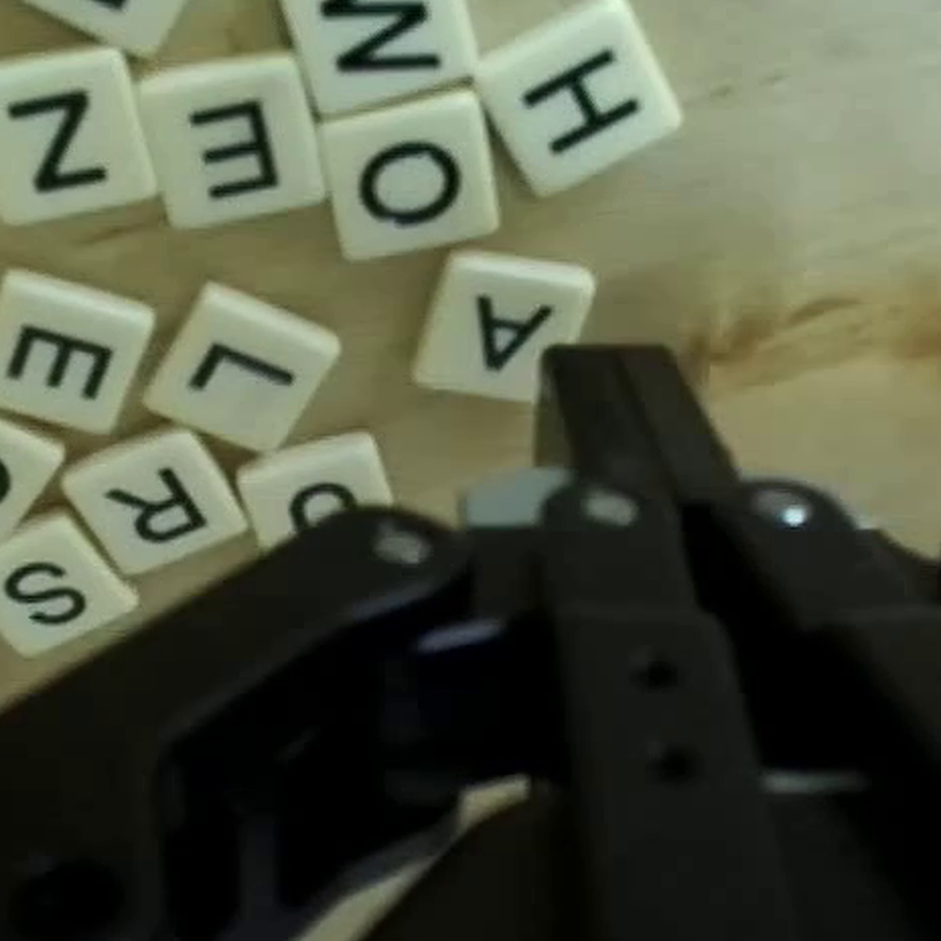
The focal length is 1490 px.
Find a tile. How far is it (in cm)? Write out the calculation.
Location: (501, 327)
Endpoints: (428, 315), (576, 338)
Apparent size = √((576 − 428)² + (338 − 315)²) = 150 px
Actual size ≈ 1.9 cm
Distance from the camera = focal length × actual size / apparent size = 1490 × 1.9 / 150 = 18.9 cm
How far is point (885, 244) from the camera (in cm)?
18.6
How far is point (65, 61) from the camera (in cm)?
16.0
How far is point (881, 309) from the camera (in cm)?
19.1
